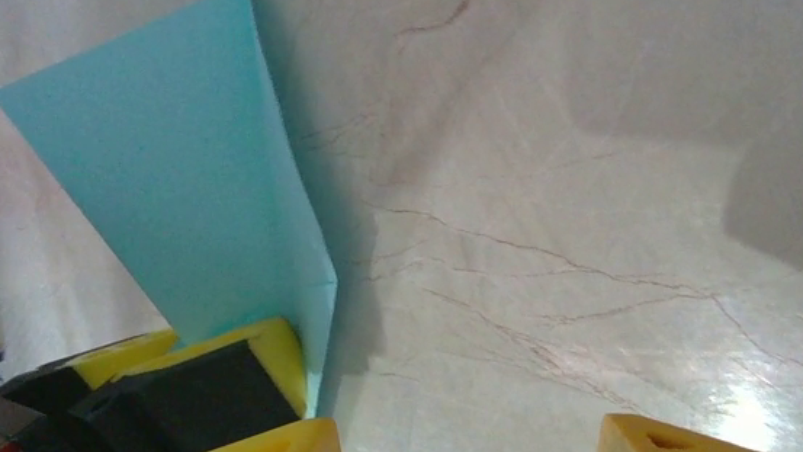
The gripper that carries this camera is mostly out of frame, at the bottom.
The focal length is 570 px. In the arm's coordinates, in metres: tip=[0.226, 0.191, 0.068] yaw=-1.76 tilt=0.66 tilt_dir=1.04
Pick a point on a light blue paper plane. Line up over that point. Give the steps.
Light blue paper plane: at (156, 125)
Where the gripper would land: (609, 328)
Error right in the picture ≈ -0.157 m
Error up in the picture ≈ 0.046 m
Picture right, in the arm's axes = (cos(yaw), sin(yaw)) = (cos(-1.76), sin(-1.76)) = (-0.188, -0.982)
Picture up, in the arm's axes = (-sin(yaw), cos(yaw)) = (0.982, -0.188)
Move = error right × picture right + error up × picture up = -0.157 × (-0.188, -0.982) + 0.046 × (0.982, -0.188) = (0.075, 0.146) m
Target = tip + move = (0.226, 0.191) + (0.075, 0.146) = (0.301, 0.337) m
Length of the move = √(0.075² + 0.146²) = 0.164 m
Lined up already (within 0.02 m)? 0.164 ≥ 0.02, so no
